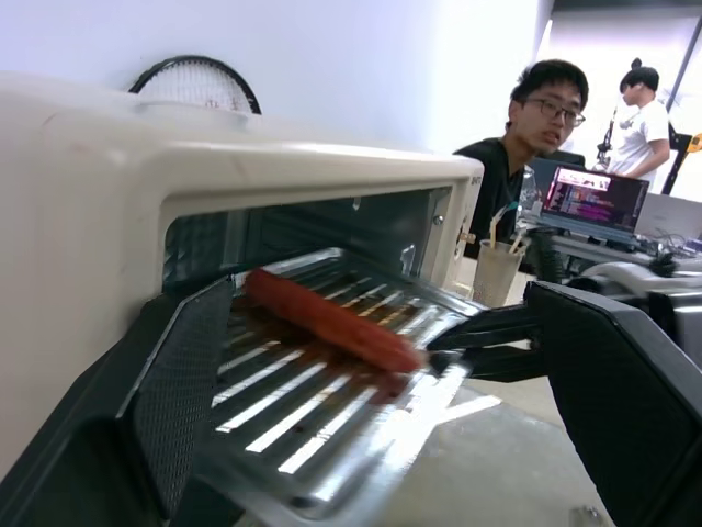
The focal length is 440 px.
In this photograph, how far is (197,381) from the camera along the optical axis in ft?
0.27

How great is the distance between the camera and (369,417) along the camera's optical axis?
17.8cm

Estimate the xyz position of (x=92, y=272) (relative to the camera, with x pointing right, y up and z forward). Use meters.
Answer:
(-0.055, -0.002, 0.091)

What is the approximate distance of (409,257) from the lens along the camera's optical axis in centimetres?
37.1

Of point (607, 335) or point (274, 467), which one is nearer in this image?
point (607, 335)

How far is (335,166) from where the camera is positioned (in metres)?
0.16

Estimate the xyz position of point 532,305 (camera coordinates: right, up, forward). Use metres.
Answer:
(0.043, -0.010, 0.102)

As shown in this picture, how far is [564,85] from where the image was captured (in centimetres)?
101.4

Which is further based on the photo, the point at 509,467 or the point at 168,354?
the point at 509,467

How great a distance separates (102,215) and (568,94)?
1.16 meters

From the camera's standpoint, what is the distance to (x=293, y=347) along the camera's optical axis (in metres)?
0.22

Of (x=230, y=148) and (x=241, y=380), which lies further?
(x=241, y=380)

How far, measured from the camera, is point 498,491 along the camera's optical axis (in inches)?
11.55

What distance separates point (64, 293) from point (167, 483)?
0.174ft

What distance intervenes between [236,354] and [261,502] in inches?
3.47

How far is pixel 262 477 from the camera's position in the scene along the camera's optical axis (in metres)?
0.13

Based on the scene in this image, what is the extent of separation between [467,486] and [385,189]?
21.5 centimetres
